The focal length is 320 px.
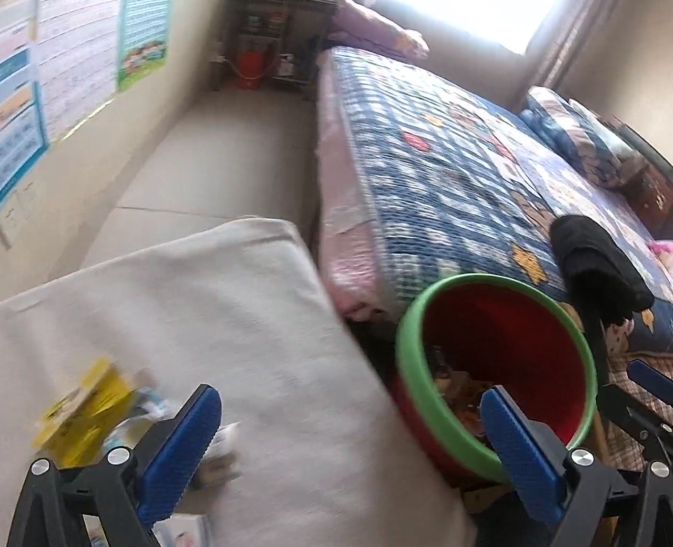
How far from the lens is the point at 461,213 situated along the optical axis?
0.521 meters

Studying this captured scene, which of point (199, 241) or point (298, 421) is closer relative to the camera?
point (298, 421)

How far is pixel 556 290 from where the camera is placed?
48.9 cm

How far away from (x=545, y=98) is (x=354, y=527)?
88.53 inches

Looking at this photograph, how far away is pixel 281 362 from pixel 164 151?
1329 millimetres

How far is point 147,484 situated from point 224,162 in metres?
1.394

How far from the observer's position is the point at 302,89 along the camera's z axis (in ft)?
6.492

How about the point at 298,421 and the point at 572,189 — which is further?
the point at 572,189

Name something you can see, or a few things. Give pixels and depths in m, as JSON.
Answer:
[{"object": "quilted bed", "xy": [456, 167], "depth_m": 0.644}, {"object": "red bin", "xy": [499, 367], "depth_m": 0.422}, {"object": "white cloth-covered table", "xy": [257, 346], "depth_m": 0.317}]

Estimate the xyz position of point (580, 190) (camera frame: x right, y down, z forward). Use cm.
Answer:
(106.6, -39.7, 109.7)

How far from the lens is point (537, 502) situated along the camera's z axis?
0.188 ft

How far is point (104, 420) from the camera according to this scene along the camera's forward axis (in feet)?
0.656

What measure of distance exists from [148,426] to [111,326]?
0.135 meters

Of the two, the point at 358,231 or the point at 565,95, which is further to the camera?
the point at 565,95

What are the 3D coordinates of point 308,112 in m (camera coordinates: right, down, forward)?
(-0.179, -0.998, 1.821)

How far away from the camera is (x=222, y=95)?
174.9 cm

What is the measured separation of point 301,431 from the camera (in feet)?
0.889

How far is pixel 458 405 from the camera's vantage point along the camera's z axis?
0.417m
